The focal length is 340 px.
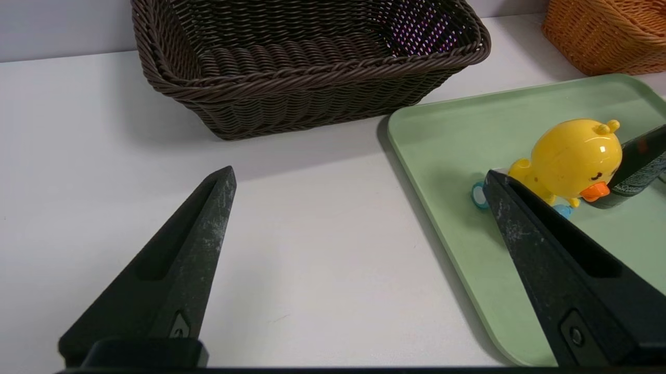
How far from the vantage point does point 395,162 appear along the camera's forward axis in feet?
1.136

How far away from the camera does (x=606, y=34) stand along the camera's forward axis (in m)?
0.410

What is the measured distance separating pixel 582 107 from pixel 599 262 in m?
0.441

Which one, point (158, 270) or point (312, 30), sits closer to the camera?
point (158, 270)

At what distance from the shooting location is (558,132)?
236 mm

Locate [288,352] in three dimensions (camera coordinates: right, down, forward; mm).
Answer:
(-32, 118, 243)

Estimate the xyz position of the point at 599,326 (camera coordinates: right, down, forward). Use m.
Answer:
(0.056, 0.029, 0.069)

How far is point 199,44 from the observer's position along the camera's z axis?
0.376 meters

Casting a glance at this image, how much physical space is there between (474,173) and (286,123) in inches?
7.82

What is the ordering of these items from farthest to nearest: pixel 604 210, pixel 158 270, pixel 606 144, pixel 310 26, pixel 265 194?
pixel 310 26 > pixel 604 210 > pixel 265 194 > pixel 606 144 > pixel 158 270

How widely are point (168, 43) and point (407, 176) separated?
250 mm

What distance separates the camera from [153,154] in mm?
321

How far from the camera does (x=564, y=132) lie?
0.233m

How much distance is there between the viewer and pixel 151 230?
281 mm

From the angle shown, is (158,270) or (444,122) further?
(444,122)

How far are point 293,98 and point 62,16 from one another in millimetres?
273

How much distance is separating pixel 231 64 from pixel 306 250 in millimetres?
233

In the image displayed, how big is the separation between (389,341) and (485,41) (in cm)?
27.3

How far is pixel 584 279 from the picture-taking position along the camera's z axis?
0.244 feet

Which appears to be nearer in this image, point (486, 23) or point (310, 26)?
point (310, 26)

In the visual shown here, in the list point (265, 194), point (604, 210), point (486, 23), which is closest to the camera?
point (265, 194)

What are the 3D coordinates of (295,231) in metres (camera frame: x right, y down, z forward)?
(-0.032, 0.037, 0.293)

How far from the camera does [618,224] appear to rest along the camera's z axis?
0.330 m
